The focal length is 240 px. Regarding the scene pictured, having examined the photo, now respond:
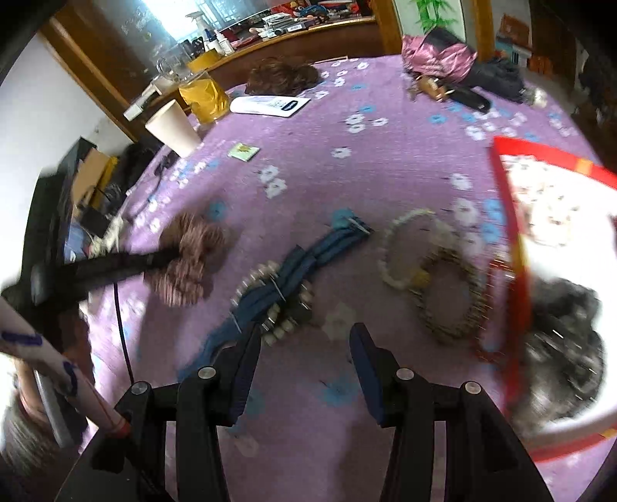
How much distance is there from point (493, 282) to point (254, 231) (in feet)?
0.701

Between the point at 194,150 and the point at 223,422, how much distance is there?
0.449 m

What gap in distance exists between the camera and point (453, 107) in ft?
0.705

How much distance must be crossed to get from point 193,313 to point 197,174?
22.5 centimetres

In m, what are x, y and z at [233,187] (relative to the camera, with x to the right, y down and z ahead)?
(-0.087, -0.096, 0.269)

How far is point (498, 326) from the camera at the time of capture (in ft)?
0.390

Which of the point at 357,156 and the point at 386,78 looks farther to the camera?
the point at 386,78

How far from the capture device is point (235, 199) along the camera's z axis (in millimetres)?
258

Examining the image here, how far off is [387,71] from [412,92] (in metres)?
0.099

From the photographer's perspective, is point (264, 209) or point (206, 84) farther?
point (206, 84)

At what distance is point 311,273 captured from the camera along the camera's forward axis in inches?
7.36

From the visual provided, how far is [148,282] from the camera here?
19.9 centimetres

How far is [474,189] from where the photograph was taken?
0.542 feet

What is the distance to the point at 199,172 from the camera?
0.321 meters

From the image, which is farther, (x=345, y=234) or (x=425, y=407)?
(x=345, y=234)

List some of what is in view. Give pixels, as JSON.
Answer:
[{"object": "blue striped band", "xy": [293, 270]}]

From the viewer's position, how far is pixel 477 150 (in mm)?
179

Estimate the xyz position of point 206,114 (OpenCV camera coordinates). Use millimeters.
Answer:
(-197, -305, 377)
